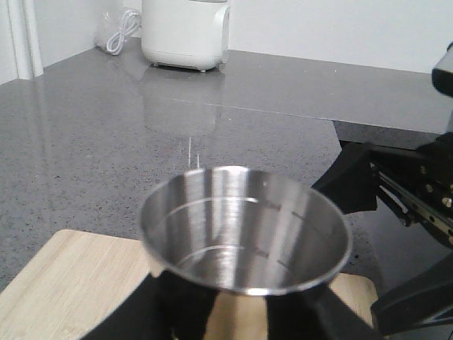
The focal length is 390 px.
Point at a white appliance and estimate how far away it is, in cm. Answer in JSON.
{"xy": [185, 31], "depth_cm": 88.9}
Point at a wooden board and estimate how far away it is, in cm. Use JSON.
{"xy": [46, 310], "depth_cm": 26.3}
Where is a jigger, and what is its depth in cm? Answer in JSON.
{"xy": [237, 238], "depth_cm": 10.9}
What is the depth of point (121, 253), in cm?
32.2
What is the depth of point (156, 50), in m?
0.917
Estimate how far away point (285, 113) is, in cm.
75.2
